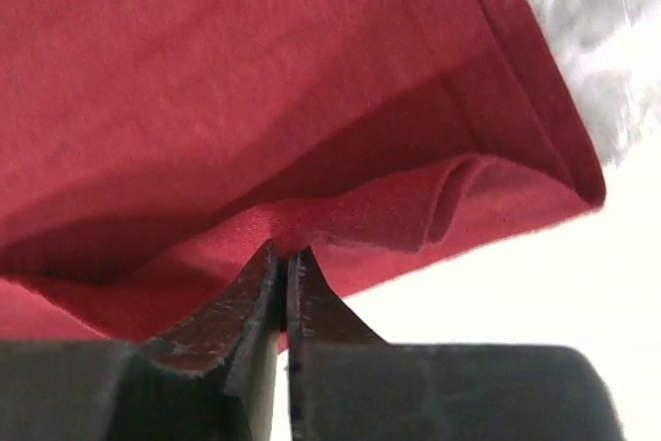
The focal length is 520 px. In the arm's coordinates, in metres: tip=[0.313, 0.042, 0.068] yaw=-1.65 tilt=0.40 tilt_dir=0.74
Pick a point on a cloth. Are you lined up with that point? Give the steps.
Cloth: pixel (140, 78)
Where the gripper would land: (309, 209)
Offset right in the picture ≈ -0.078 m
Offset up in the picture ≈ 0.022 m
Picture right, in the arm's axes = (cos(yaw), sin(yaw)) = (cos(-1.65), sin(-1.65)) = (-0.079, -0.997)
Picture up, in the arm's axes = (-sin(yaw), cos(yaw)) = (0.997, -0.079)
Move = offset right * picture right + offset up * picture up = -0.078 * (-0.079, -0.997) + 0.022 * (0.997, -0.079) = (0.028, 0.076) m
Goal = tip + move = (0.313, 0.042) + (0.028, 0.076) = (0.341, 0.118) m
Length of the move = sqrt(0.028^2 + 0.076^2) = 0.081 m
Lined up (within 0.02 m)? 0.081 >= 0.02, so no
